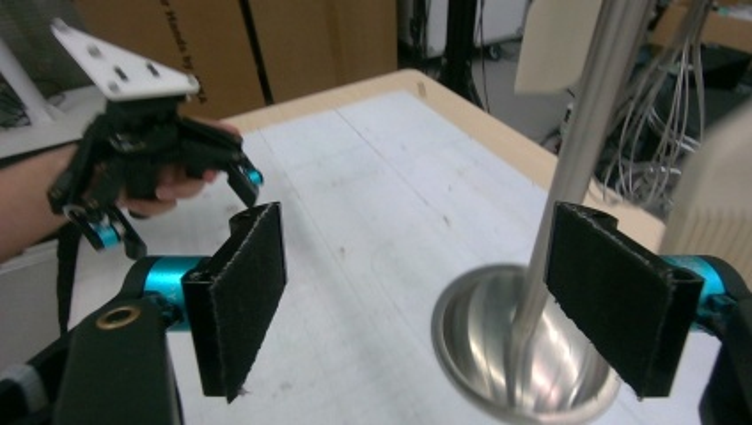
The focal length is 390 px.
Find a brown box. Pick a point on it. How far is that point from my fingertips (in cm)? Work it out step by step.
Where the fingertips would meet: pixel (406, 234), depth ≈ 11.2 cm
Brown box: pixel (327, 39), depth ≈ 198.2 cm
Ahead = object depth − fingertip depth = 198.2 − 11.2 = 187.0 cm
Right of the fingertips ≈ -26.1 cm
Down from the fingertips ≈ -89.4 cm
Distance = √(ahead² + right² + down²) = √(187.0² + (-26.1)² + (-89.4)²) = 208.9 cm
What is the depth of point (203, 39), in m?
1.770
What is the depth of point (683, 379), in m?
0.282
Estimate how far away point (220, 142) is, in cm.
33.9
